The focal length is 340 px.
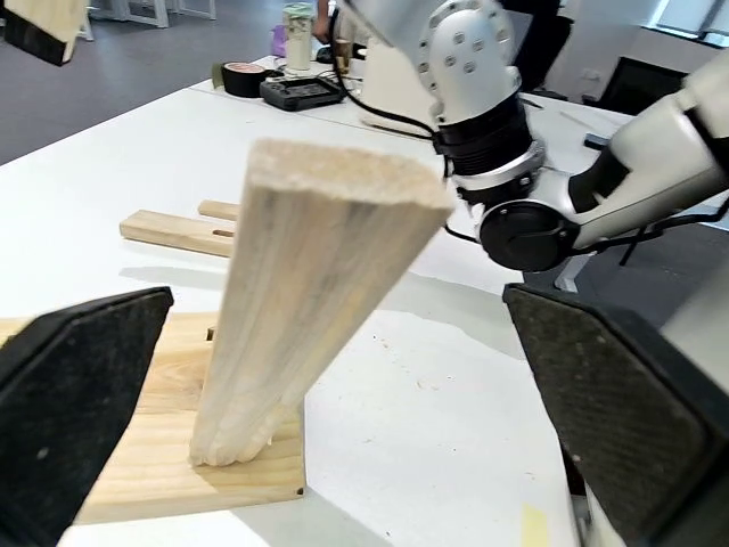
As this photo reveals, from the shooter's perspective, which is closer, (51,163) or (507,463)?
(507,463)

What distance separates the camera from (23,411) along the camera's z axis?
5.3 cm

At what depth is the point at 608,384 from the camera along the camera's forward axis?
0.060 m

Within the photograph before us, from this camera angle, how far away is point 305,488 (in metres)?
0.225

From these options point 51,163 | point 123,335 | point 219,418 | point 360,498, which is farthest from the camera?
point 51,163

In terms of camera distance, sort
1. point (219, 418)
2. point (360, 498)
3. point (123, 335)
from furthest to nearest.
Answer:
point (360, 498) > point (219, 418) > point (123, 335)

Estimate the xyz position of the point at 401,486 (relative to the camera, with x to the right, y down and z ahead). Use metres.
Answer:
(0.028, 0.135, 0.234)

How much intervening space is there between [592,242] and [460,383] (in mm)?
158

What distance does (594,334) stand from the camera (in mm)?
64

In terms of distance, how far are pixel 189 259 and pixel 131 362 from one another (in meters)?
0.333

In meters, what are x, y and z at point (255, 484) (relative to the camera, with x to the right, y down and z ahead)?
(-0.065, 0.123, 0.214)

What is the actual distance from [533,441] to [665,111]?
254 millimetres

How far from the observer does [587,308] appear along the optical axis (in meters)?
0.066

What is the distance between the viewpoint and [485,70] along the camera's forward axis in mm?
237

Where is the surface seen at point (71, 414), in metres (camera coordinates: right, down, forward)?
(-0.052, 0.023, 0.062)

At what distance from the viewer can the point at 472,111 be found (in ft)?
0.831

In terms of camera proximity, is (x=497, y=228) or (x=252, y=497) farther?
(x=497, y=228)

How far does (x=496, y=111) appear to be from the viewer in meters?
0.253

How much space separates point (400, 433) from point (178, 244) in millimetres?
304

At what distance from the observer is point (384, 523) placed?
217 millimetres

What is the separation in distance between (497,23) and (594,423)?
0.864 feet

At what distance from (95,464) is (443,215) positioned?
92mm

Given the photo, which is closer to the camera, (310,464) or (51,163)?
(310,464)
